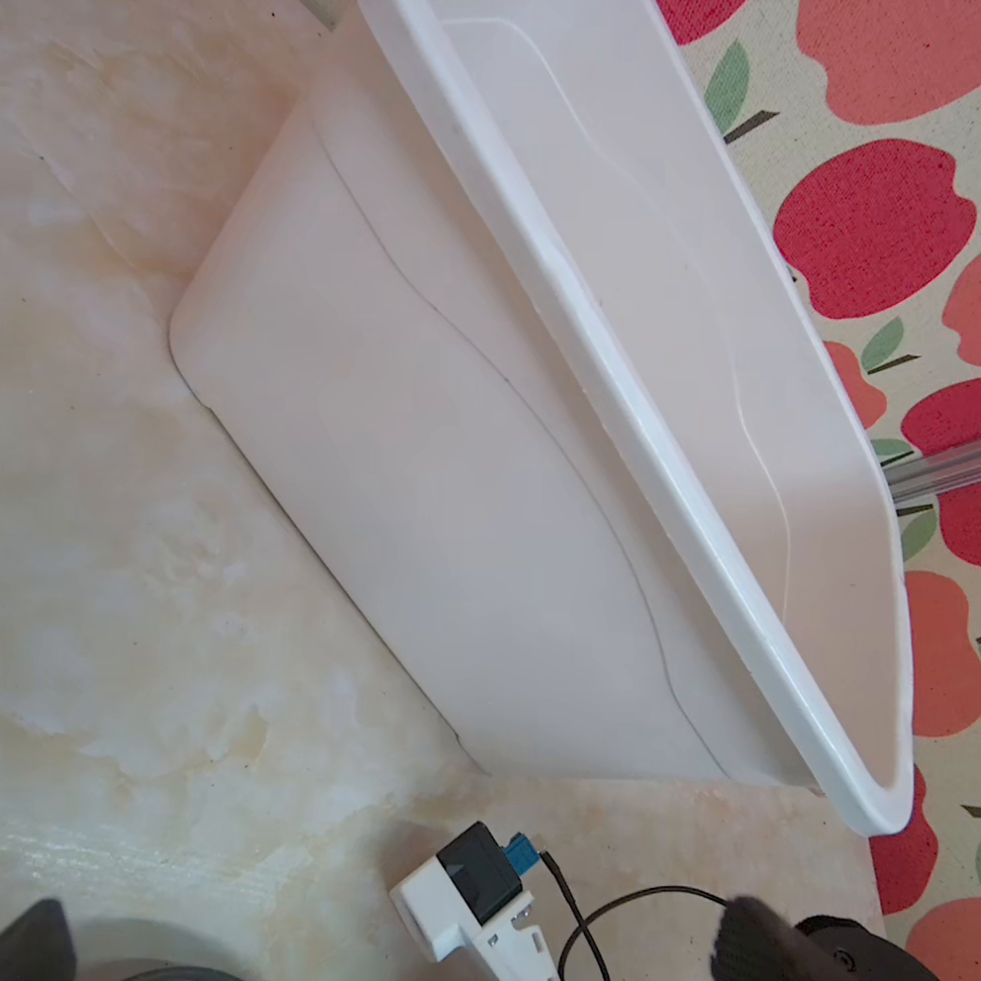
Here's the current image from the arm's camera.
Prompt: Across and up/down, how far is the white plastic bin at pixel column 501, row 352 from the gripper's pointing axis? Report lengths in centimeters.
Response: You'd move 3.1 cm right and 4.7 cm up.

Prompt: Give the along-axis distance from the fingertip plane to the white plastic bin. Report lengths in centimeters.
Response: 14.1 cm more.

